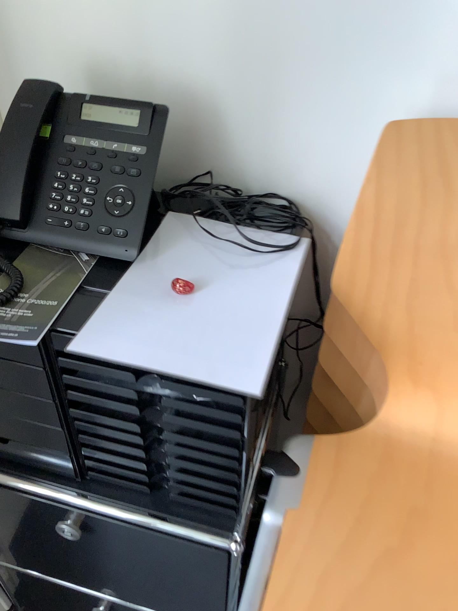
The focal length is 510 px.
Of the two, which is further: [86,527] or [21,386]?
[86,527]

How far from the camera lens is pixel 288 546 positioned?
0.58 metres

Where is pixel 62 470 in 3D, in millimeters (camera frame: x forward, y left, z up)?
(758, 248, -256)

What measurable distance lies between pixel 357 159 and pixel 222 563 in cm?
61

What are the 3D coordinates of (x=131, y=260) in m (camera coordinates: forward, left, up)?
(0.66, 0.13, 0.05)

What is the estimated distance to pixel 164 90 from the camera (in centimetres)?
76

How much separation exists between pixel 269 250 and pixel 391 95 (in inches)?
9.8

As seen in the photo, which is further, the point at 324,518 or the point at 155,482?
the point at 155,482

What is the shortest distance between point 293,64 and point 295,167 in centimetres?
14

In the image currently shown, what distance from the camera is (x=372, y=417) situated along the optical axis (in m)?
0.81

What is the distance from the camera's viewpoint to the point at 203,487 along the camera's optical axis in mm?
730

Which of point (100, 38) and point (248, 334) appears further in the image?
point (100, 38)

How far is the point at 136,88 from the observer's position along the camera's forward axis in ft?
2.54

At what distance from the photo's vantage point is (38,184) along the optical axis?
0.67 metres

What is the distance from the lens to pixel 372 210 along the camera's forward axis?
63 centimetres

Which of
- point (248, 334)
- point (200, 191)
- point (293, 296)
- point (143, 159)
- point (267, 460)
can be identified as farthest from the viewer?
point (293, 296)

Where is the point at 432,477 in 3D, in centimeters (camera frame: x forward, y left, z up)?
(69, -28, -24)

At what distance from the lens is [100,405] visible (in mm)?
668

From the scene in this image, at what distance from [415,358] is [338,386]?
0.16 metres

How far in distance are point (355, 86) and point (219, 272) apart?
0.97 feet

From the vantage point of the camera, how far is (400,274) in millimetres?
660

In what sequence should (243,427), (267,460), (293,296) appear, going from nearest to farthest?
(267,460), (293,296), (243,427)

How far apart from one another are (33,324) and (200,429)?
24 cm
